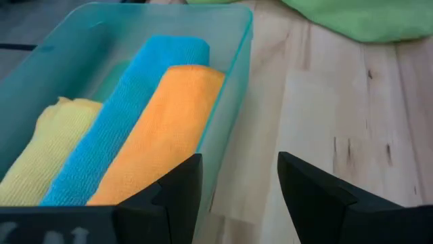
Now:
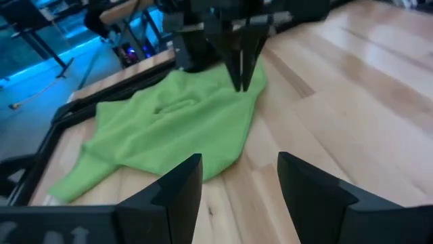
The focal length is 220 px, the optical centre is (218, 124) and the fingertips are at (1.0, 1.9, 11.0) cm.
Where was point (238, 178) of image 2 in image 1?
[419, 56]
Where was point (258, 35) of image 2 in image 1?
out of view
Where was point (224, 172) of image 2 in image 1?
[401, 44]
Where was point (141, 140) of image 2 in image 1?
out of view
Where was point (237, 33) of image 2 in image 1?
out of view
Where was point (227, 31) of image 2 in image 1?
out of view
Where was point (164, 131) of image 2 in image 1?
out of view
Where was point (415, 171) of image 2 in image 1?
out of view
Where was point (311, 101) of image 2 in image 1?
out of view
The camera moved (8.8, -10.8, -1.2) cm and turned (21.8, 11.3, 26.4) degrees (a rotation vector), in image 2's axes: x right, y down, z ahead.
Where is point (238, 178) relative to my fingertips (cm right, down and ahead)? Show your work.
Same point in image 1: (419, 56)
Lens distortion: small
Corrected for the turn = (419, 56) rotated by (-21.8, -11.3, -26.4) degrees = (316, 86)
Disparity in y = 86 - 178 = -92 px
Pixels from centre = 86 - 124 = -38 px
Depth = (focal length · move down - pixels from centre · move ahead) / disparity = (220 · (-10.8) - (-38) · (-1.2)) / (-92) = (-2376 - 45.6) / (-92) = -2421.6 / (-92) = 26.3 cm
Right of the camera = (x - centre x) · depth / focal length = (238 - 218) · 26.3 / 220 = 2.4 cm
Down from the camera = (y - centre y) · depth / focal length = (178 - 124) · 26.3 / 220 = 6.5 cm
From the fingertips = (right, down, depth) - fingertips = (2.4, 6.5, 26.3) - (1.0, 1.9, 11.0) = (1.4, 4.6, 15.3) cm
Between the fingers? no
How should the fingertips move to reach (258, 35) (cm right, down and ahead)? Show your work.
Same point in image 1: out of view, so can't triangulate
Depth ≈ 25.1 cm
Right of the camera = (x - centre x) · depth / focal length = (258 - 218) · 25.1 / 220 = 4.6 cm
Down from the camera = (y - centre y) · depth / focal length = (35 - 124) · 25.1 / 220 = -10.2 cm
From the fingertips = (right, down, depth) - fingertips = (4.6, -10.2, 25.1) - (1.0, 1.9, 11.0) = (3.6, -12.1, 14.1) cm
Between the fingers? no
